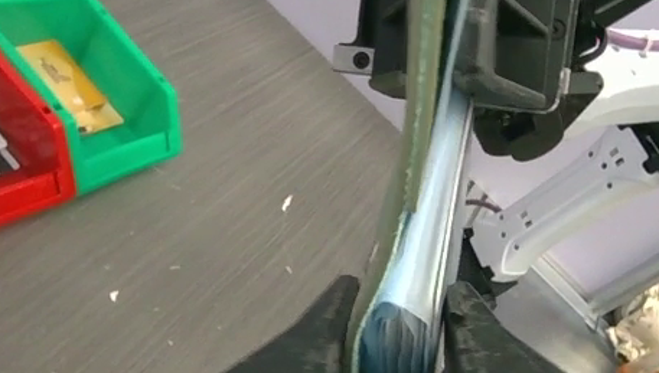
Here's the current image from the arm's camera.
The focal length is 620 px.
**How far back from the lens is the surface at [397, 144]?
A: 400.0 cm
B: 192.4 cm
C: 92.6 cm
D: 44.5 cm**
C

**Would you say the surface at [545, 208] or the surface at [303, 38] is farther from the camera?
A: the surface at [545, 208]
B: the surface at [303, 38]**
B

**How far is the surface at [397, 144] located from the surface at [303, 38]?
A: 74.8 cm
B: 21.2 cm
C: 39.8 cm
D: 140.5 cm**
B

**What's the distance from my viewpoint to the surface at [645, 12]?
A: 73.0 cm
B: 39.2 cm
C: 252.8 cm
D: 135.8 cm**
A

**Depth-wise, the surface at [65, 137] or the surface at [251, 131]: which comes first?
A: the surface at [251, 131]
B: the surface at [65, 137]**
B

